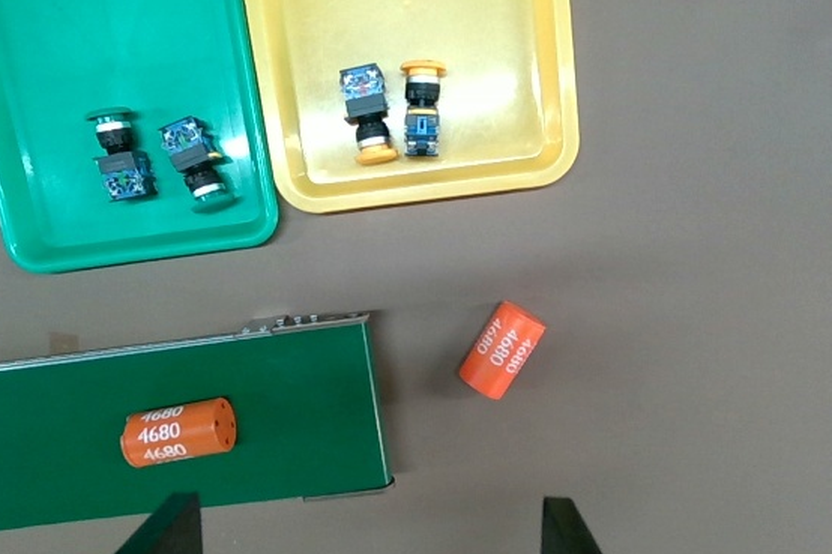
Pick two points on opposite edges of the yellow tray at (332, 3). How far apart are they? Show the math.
Physical size ≈ 26.2 cm
Edge pixels: (259, 76), (570, 50)
Size in the image = √((570 − 259)² + (76 − 50)²) = 312 px
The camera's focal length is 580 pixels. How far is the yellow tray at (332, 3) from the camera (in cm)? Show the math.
Distance from the camera = focal length × physical size / size in the image = 580 × 26.2 / 312 = 48.7 cm
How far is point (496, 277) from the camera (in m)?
0.55
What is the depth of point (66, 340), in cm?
56.4
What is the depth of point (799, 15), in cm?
49.6
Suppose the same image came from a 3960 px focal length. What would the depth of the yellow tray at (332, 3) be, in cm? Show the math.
Distance from the camera = focal length × physical size / size in the image = 3960 × 26.2 / 312 = 332.5 cm
